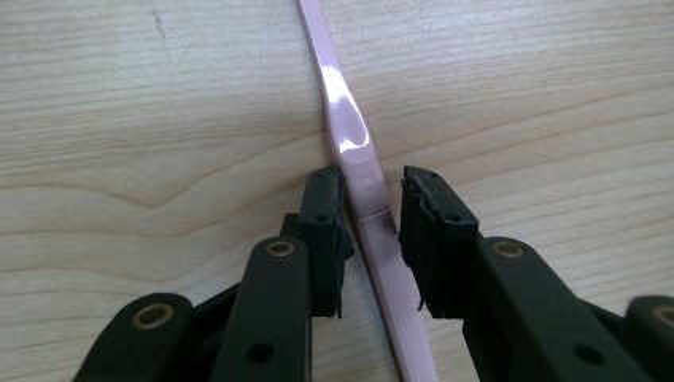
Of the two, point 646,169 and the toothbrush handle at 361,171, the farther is point 646,169.
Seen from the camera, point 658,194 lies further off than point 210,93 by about 2.6 cm.
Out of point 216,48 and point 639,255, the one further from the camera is point 639,255.
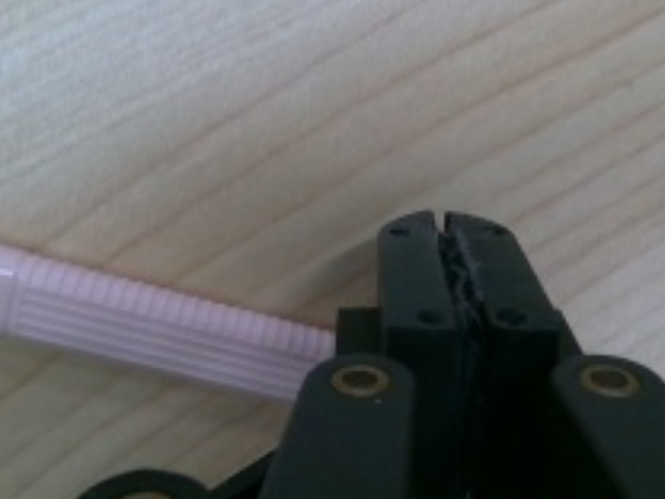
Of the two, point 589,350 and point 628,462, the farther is point 589,350.
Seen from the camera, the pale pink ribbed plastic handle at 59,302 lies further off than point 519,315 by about 2.5 cm.
